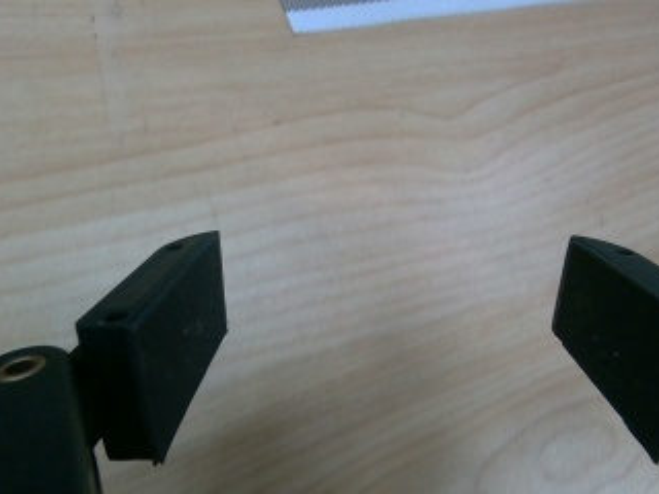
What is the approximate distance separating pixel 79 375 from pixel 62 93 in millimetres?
136

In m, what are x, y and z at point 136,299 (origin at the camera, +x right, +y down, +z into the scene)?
(-0.031, 0.008, 0.073)

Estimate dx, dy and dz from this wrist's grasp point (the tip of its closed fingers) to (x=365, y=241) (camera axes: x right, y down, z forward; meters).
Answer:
(-0.003, -0.009, 0.033)

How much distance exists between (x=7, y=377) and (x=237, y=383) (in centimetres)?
6.6

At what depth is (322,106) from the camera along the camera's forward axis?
170mm

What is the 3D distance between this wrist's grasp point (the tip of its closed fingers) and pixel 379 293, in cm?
2.6

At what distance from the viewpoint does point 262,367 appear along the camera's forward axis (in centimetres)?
12.7

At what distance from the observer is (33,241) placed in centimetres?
13.9

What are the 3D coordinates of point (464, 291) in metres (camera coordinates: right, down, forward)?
(0.043, 0.014, 0.140)

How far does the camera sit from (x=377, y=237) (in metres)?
0.147

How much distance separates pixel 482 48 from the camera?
0.622ft

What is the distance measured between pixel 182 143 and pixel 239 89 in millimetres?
32

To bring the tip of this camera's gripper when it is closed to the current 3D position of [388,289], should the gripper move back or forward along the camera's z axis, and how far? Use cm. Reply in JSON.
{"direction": "forward", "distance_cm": 2.6}

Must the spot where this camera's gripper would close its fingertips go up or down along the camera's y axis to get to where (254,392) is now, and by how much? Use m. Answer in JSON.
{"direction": "down", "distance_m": 0.032}

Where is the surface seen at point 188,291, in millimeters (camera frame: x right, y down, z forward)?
(-26, 8, 85)

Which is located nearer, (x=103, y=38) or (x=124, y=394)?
(x=124, y=394)

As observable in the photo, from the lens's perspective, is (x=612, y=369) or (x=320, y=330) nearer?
(x=612, y=369)

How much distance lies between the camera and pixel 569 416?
125mm

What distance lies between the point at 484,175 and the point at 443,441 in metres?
0.092

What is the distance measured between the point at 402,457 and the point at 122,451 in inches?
2.91

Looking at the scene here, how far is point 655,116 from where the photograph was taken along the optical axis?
17.9cm

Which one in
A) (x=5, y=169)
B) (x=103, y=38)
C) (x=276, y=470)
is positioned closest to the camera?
(x=276, y=470)

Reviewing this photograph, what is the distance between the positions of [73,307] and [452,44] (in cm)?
17.4

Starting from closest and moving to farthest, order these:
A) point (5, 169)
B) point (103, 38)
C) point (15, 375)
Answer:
point (15, 375)
point (5, 169)
point (103, 38)

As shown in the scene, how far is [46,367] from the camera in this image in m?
0.065

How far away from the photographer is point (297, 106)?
169 mm

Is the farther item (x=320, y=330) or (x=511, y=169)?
(x=511, y=169)
